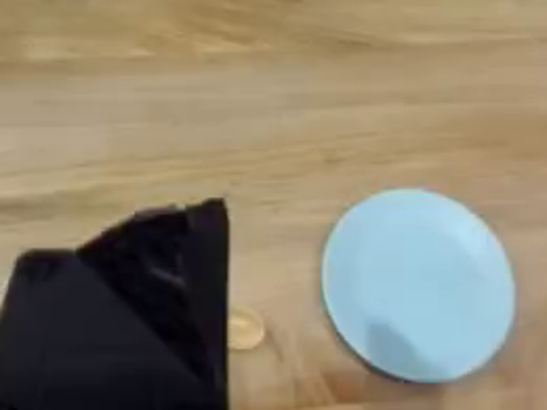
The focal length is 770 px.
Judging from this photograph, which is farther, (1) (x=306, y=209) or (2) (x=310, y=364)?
(1) (x=306, y=209)

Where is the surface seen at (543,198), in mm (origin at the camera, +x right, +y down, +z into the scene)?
(171, -5, 498)

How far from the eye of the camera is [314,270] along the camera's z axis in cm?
45.8

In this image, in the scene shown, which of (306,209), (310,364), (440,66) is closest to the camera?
(310,364)

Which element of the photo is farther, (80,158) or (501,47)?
(501,47)

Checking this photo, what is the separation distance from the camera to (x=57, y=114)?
18.42 inches

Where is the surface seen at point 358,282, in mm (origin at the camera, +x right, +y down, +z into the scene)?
(49, 45, 455)

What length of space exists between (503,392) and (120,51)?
1.022ft

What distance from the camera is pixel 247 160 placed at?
47.6 cm

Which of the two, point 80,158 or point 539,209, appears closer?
point 80,158

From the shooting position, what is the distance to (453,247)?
1.545 ft

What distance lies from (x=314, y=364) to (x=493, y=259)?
12.7 cm

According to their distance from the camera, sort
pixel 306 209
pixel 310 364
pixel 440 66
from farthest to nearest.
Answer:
pixel 440 66 → pixel 306 209 → pixel 310 364

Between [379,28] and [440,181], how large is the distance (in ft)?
0.383

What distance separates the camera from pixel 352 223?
46.4cm

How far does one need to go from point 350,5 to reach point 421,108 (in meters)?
0.090

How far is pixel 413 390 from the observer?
44.3cm

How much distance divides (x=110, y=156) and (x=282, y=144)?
10.8 cm

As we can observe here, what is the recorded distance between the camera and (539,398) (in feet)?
1.485

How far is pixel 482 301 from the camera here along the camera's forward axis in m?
0.461

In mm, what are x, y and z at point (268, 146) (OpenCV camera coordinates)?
(-4, -37, 482)

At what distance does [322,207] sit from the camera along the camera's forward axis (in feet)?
1.550

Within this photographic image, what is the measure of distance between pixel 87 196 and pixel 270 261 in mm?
116
